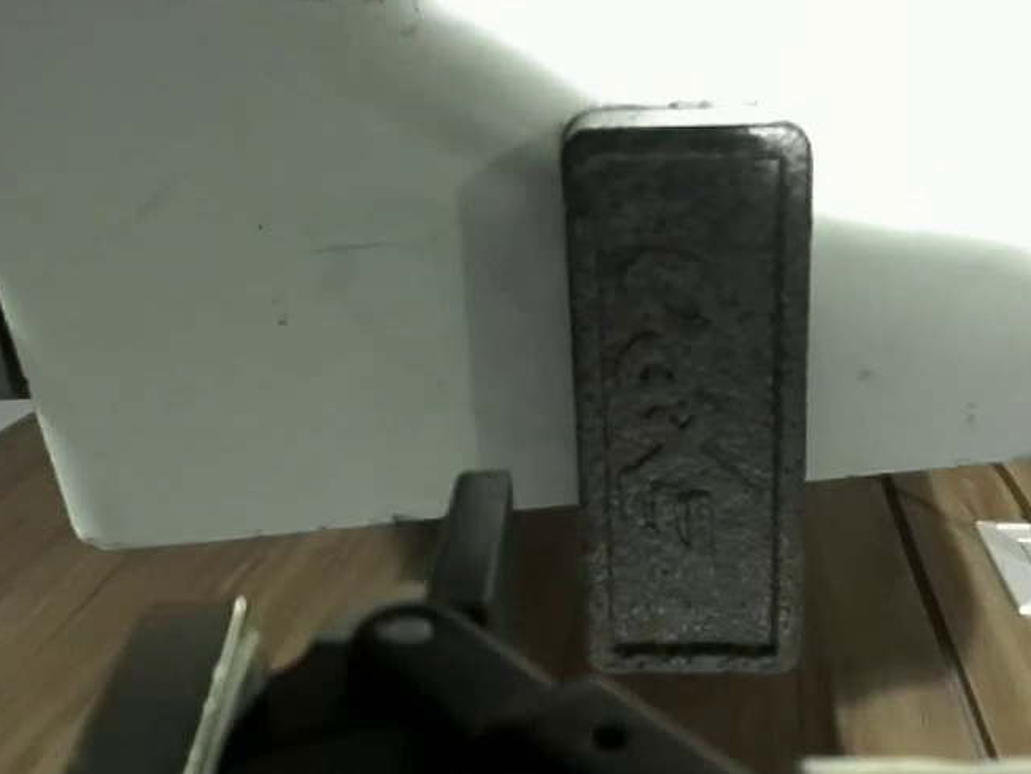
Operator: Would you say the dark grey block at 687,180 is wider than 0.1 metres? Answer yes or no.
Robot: No
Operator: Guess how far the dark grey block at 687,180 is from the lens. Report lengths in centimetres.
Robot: The dark grey block at 687,180 sits about 22.4 centimetres away.
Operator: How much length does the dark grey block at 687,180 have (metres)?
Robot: Best guess, 0.119 metres.
